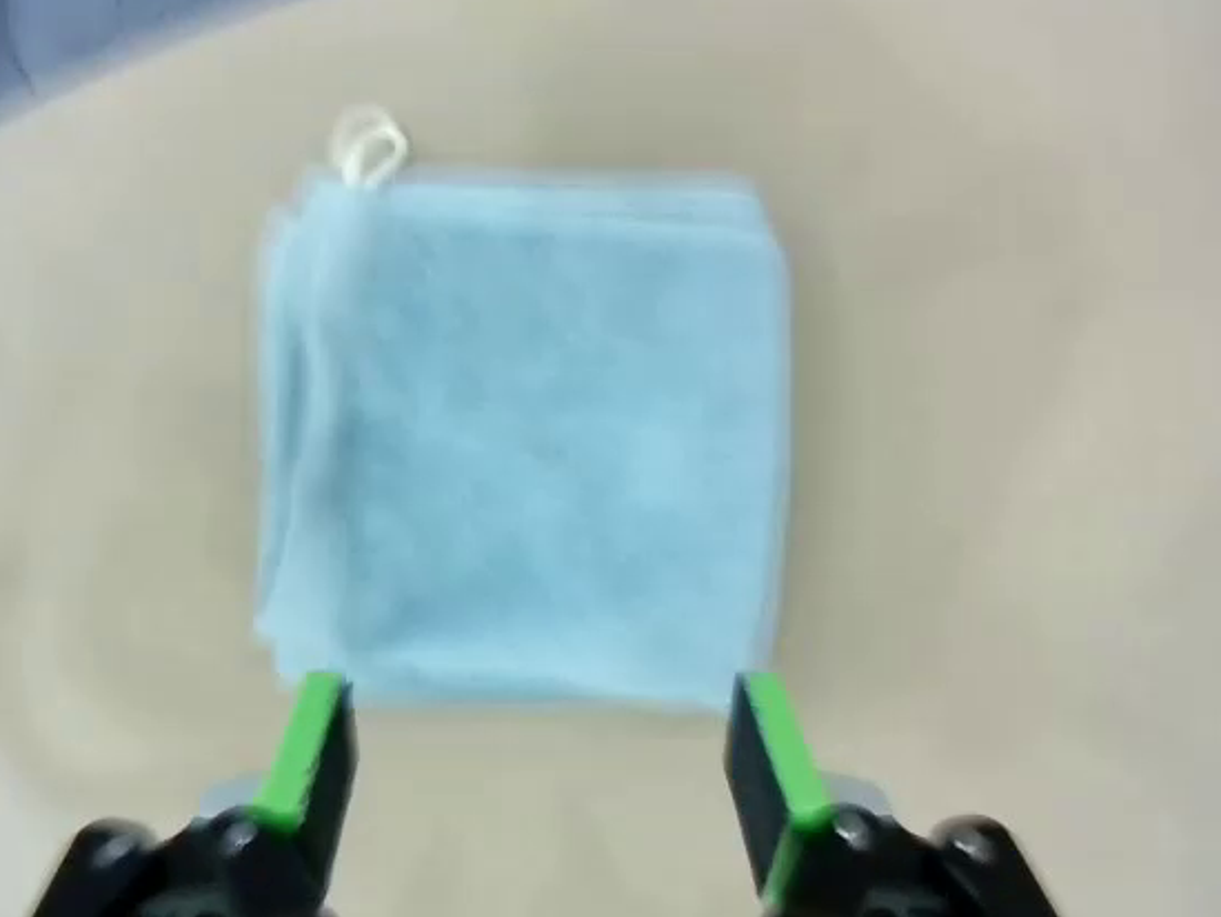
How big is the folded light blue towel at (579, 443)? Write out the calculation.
Physical size: about 18.7 cm
Opposite edges: (263, 439), (791, 446)
Size in pixels = sqrt((791 - 263)^2 + (446 - 439)^2) = 528 px
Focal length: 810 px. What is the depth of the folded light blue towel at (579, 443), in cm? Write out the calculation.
Distance from the camera = focal length * physical size / size in pixels = 810 * 18.7 / 528 = 28.7 cm
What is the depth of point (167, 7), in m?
1.143
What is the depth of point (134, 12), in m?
1.151
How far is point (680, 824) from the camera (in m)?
0.297
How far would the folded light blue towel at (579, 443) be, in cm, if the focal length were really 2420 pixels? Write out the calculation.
Distance from the camera = focal length * physical size / size in pixels = 2420 * 18.7 / 528 = 85.7 cm
